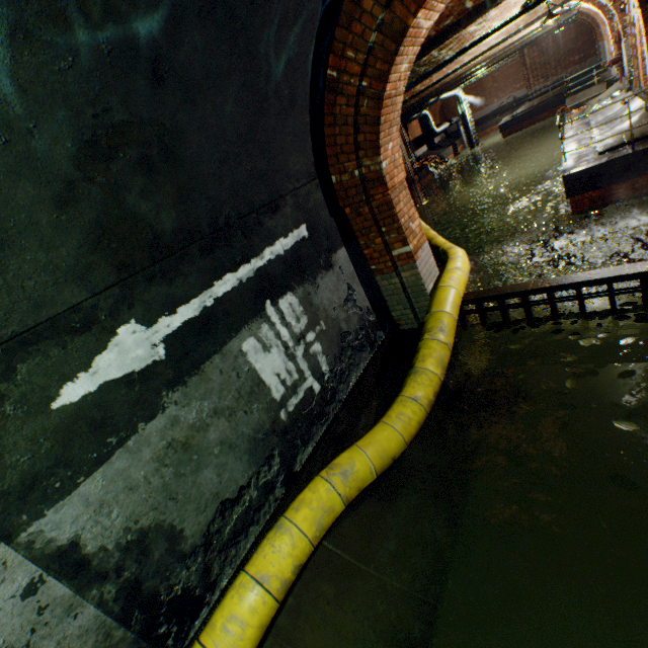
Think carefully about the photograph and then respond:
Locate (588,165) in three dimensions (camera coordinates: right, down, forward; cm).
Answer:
(736, -441, 901)

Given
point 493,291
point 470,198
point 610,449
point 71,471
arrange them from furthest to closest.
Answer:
point 470,198
point 493,291
point 610,449
point 71,471

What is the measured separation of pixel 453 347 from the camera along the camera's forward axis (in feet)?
16.3

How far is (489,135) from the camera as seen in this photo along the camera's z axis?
3784cm

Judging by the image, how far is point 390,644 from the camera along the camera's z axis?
2404 millimetres

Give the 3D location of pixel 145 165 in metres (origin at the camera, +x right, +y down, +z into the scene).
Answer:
(-1.27, -1.13, 2.31)

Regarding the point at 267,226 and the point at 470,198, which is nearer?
the point at 267,226

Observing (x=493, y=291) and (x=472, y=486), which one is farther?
(x=493, y=291)

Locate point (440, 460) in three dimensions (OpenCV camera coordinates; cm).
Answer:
(126, 147, 349)

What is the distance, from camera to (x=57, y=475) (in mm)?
2031

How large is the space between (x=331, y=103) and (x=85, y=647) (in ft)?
17.3

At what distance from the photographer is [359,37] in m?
3.38

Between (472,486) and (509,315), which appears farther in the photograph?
(509,315)

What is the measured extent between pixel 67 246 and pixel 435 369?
3729mm

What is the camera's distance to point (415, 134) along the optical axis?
32719 millimetres

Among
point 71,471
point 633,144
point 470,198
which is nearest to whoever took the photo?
point 71,471

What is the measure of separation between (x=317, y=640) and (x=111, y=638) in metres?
1.48

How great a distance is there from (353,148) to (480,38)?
1031 cm

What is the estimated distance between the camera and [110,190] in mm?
2162

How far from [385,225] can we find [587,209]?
28.3 ft

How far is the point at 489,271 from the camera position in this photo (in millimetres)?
6547

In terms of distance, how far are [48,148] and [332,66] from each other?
312 centimetres

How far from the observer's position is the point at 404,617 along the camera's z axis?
2504 mm
